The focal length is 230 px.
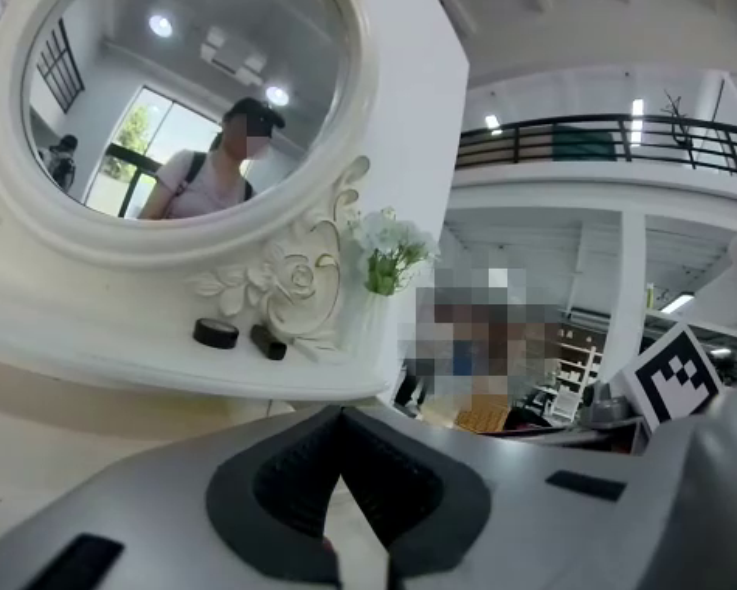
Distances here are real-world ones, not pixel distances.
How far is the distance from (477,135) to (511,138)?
0.49 meters

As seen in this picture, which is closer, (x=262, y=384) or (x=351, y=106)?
(x=262, y=384)

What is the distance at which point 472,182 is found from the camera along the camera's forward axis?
245.4 centimetres

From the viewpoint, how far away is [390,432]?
0.09m

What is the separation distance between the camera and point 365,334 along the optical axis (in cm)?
39.4

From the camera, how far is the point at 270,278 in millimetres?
285

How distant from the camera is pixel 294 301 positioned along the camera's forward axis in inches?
12.16

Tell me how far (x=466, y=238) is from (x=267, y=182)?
3.89m

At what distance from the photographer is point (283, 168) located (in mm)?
270

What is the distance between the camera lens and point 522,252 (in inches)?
132.26

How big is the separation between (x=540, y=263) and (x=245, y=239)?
420.0 cm

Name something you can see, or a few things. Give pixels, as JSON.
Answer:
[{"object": "balcony railing", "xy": [613, 138]}]

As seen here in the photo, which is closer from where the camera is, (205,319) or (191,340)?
(191,340)

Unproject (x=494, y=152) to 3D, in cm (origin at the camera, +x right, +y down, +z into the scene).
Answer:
(160.5, -174.1, 251.1)

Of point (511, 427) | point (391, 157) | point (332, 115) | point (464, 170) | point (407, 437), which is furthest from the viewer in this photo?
point (464, 170)

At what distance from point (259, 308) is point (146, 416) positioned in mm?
186

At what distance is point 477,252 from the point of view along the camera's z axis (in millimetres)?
3913

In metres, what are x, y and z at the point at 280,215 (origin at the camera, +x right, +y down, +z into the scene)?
(-0.108, -0.100, 0.266)
